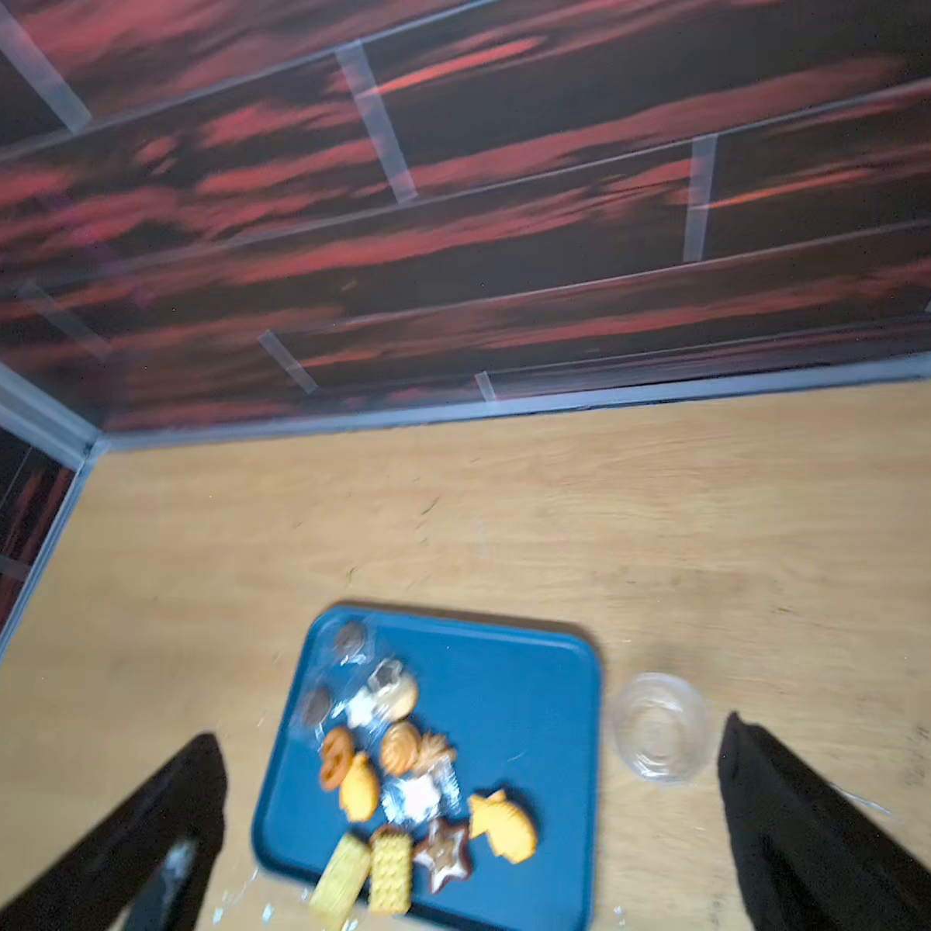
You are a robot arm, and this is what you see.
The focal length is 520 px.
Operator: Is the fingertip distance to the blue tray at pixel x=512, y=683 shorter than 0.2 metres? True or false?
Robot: False
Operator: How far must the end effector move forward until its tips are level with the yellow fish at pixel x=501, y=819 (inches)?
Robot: Looks like 7.6 inches.
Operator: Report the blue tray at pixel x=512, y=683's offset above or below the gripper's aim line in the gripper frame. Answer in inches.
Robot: The TCP, moving up or down in the tool frame to center on the blue tray at pixel x=512, y=683, needs to go 11.8 inches down.
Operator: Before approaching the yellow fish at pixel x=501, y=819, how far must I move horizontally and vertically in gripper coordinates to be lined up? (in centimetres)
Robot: It's 2.5 centimetres to the right and 34.2 centimetres down.
